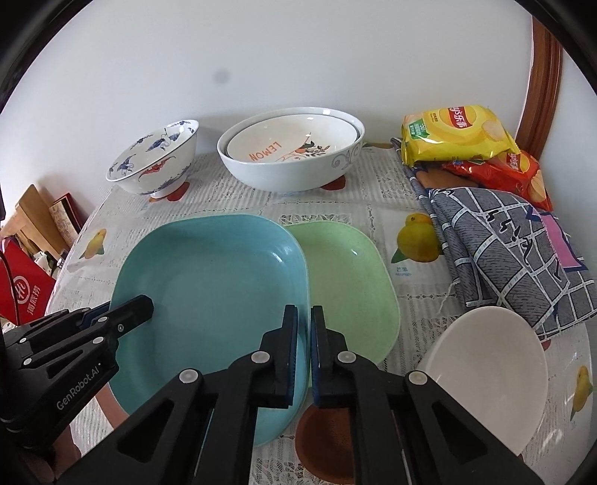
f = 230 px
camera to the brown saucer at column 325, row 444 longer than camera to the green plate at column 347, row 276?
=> No
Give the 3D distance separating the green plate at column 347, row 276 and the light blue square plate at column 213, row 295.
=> My estimate is 119 mm.
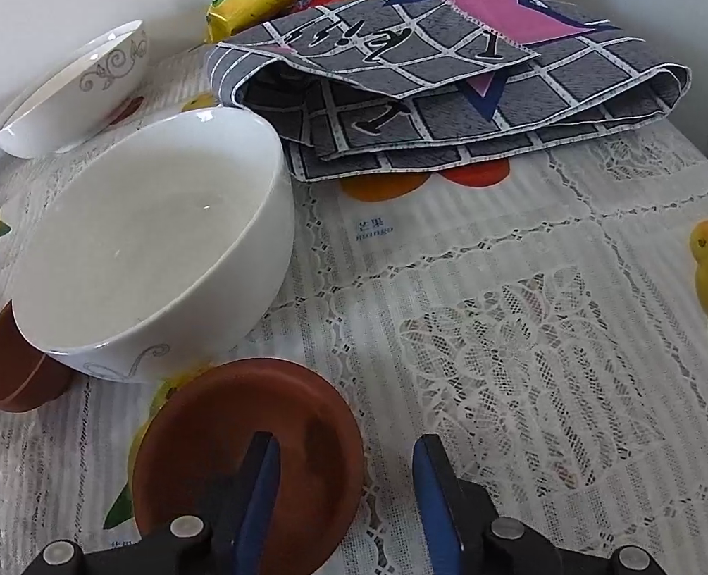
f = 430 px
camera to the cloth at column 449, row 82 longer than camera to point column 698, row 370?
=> Yes
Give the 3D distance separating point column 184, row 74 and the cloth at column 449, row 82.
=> My estimate is 305 mm.
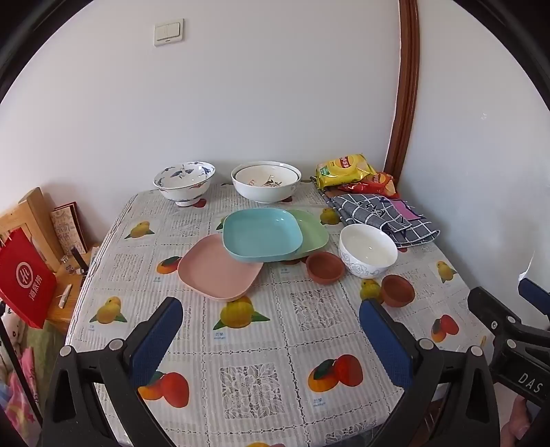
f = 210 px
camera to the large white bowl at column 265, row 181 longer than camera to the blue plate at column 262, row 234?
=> Yes
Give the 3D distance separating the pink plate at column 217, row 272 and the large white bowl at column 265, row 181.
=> My estimate is 373 mm.
